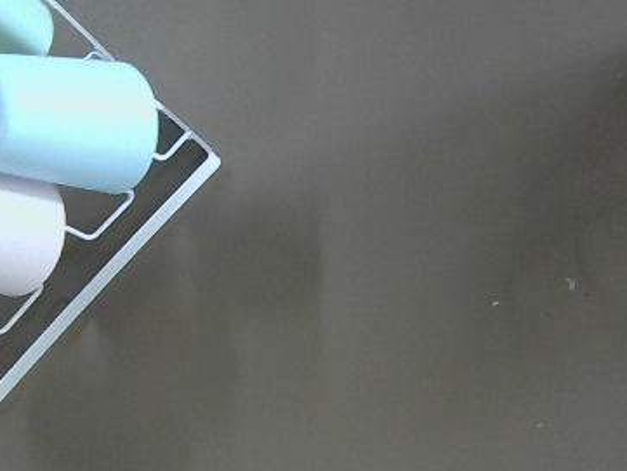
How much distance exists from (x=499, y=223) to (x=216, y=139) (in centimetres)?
20.0

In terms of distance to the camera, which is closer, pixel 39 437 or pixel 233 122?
pixel 39 437

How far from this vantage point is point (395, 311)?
18.99 inches

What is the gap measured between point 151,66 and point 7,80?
23.8 centimetres

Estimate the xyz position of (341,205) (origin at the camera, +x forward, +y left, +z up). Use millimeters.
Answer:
(516, -18, 19)

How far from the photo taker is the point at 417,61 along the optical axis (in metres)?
0.539

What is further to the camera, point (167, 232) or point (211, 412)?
point (167, 232)

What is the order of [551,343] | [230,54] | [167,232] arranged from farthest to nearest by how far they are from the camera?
[230,54] > [167,232] > [551,343]

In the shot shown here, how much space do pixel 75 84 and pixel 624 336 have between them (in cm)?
31.3

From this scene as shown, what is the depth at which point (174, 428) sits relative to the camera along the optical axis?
493 mm

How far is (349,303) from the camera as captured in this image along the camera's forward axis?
492 millimetres

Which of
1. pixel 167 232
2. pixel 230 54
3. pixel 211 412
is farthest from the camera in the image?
pixel 230 54

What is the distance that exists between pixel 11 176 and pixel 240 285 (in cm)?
16.8

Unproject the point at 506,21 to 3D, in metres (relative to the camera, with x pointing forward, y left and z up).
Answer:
(0.532, -0.126, 0.139)

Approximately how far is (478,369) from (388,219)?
4.34 inches

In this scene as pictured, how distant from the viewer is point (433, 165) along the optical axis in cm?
50.9

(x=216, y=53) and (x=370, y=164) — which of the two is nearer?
(x=370, y=164)

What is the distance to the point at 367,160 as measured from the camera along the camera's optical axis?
0.523 m

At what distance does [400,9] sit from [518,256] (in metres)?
0.194

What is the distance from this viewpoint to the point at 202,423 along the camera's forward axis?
0.490m

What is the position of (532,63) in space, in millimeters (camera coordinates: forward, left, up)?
(516, -139, 109)

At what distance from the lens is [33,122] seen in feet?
1.206

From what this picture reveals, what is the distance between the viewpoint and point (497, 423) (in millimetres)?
443
